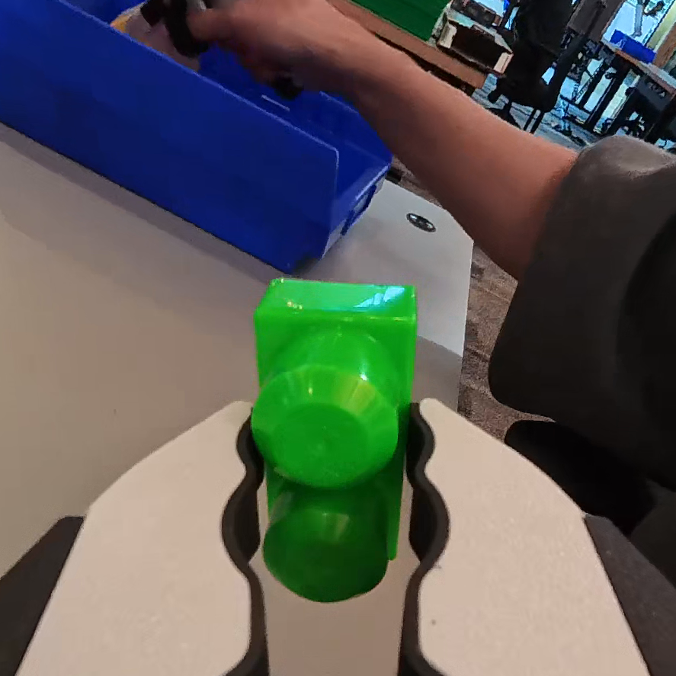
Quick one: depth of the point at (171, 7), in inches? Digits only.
20.8
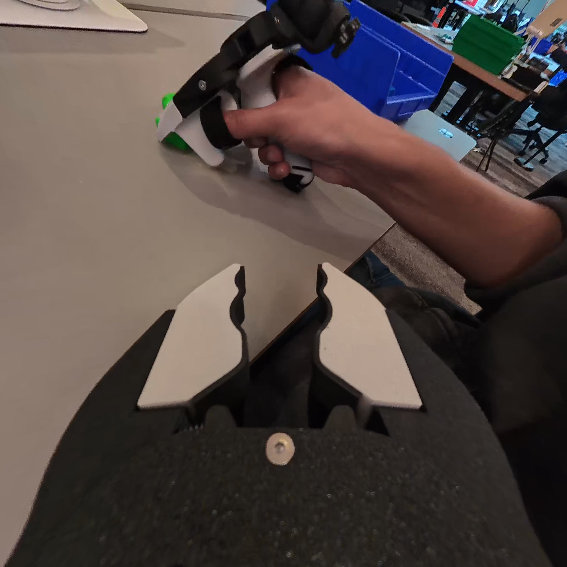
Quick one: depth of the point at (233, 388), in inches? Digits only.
2.8
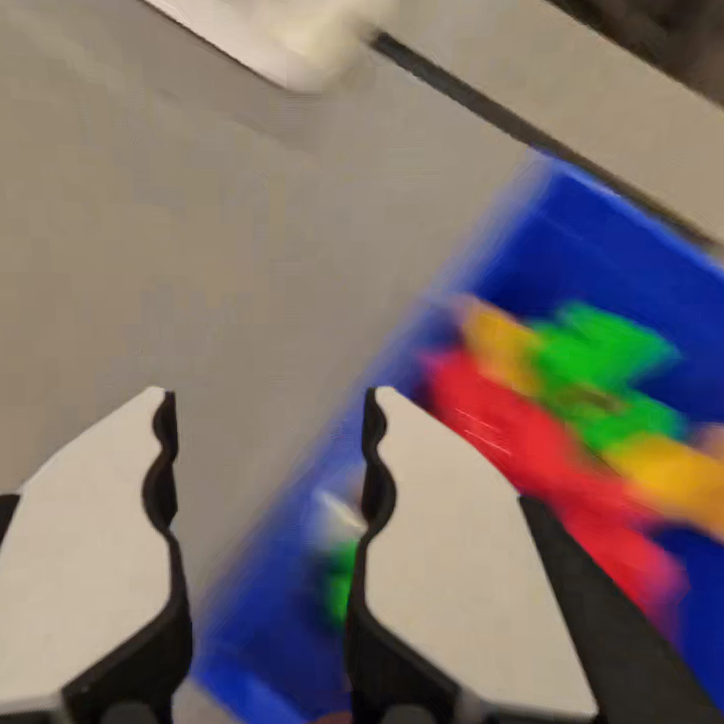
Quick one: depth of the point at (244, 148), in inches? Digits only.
15.0
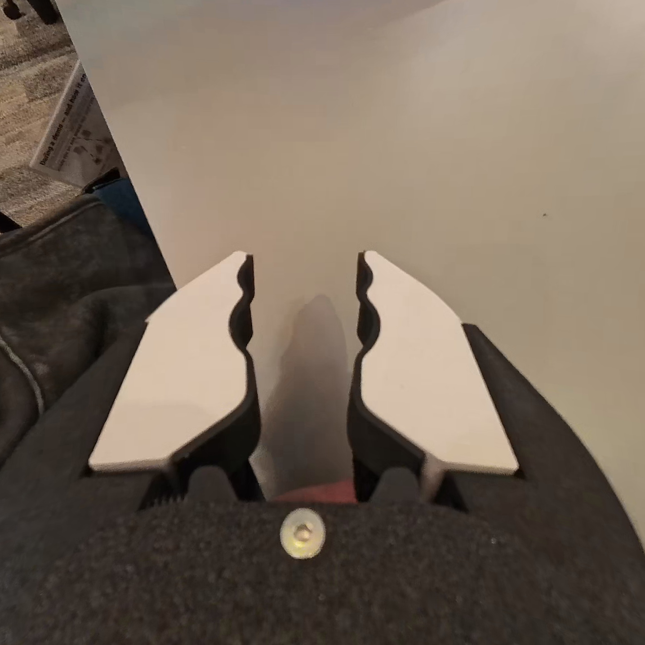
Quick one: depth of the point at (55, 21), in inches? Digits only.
57.0
